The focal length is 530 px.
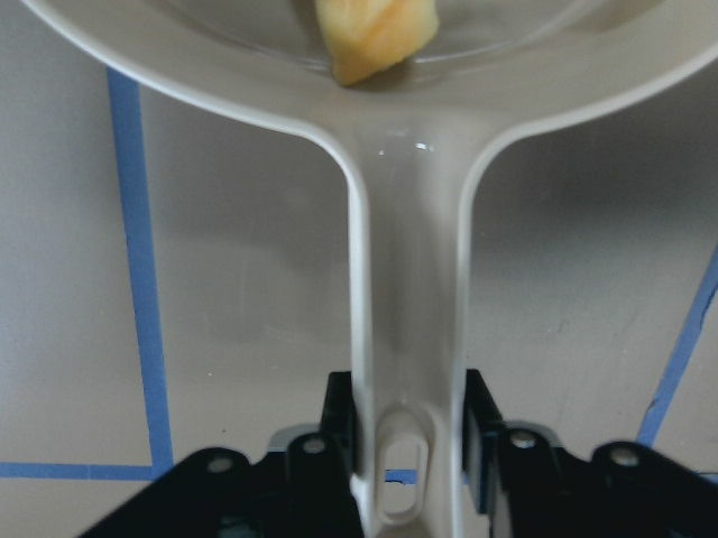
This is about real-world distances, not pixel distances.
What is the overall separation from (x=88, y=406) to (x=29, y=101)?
12.9 centimetres

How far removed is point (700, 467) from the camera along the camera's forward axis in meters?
0.28

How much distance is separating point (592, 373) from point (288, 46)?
0.19m

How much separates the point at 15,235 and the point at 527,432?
7.49 inches

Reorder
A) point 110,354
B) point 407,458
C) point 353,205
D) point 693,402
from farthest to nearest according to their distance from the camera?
point 693,402 → point 110,354 → point 407,458 → point 353,205

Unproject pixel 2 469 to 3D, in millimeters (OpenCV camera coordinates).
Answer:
(-170, 93, 241)

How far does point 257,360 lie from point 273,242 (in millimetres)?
56

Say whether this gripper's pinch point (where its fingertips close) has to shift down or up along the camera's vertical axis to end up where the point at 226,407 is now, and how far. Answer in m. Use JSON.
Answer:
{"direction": "down", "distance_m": 0.024}

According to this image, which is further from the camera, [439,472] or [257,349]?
[257,349]

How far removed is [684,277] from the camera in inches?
8.91

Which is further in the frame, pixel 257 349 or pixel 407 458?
pixel 257 349

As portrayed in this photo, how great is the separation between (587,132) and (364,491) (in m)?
0.15

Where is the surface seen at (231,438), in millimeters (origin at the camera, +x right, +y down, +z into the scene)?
(-64, 80, 244)

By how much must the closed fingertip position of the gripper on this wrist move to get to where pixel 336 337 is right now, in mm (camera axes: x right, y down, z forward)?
(-25, -9, 66)

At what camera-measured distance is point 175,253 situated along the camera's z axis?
0.20m

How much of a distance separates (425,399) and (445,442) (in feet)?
0.04

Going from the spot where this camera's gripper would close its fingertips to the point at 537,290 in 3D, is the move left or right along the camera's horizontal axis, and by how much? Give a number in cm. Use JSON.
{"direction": "right", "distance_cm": 6.1}

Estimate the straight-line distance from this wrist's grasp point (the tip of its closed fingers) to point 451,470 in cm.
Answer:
2.5

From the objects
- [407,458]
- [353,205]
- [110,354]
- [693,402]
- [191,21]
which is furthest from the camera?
[693,402]

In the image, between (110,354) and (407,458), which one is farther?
(110,354)

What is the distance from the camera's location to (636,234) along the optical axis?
0.21 metres

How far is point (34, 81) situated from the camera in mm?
172

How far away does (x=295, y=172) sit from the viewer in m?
0.19

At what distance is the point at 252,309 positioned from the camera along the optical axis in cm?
21.6

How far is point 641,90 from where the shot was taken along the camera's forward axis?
0.14 m

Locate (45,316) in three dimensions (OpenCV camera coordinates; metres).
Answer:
(-0.129, 0.020, 0.209)

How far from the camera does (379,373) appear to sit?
0.492 ft
